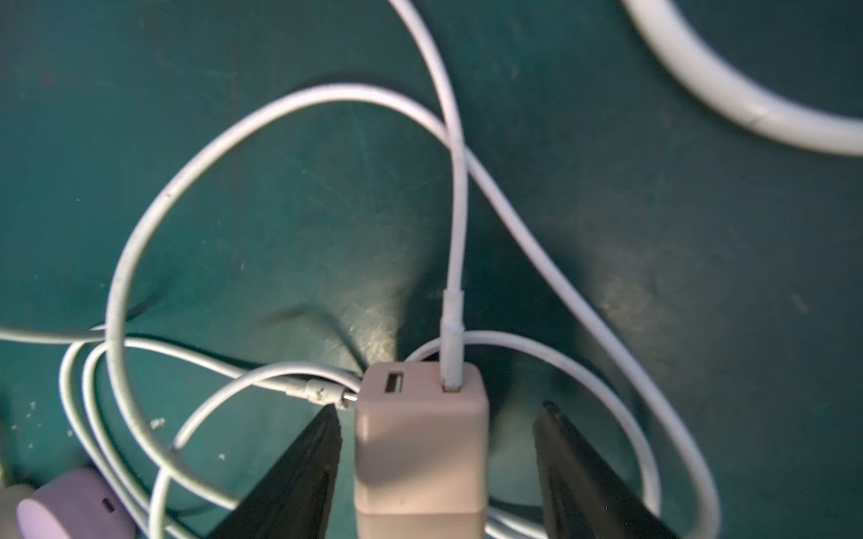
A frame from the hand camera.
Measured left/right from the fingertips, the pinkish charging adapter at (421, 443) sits 0.8 cm to the left.
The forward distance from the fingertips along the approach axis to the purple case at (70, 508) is 2.8 cm.
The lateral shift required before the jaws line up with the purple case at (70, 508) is 20.6 cm to the left.
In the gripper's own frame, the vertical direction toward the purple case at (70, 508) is down.
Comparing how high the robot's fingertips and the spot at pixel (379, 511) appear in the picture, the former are higher.
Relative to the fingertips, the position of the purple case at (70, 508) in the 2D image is lower.
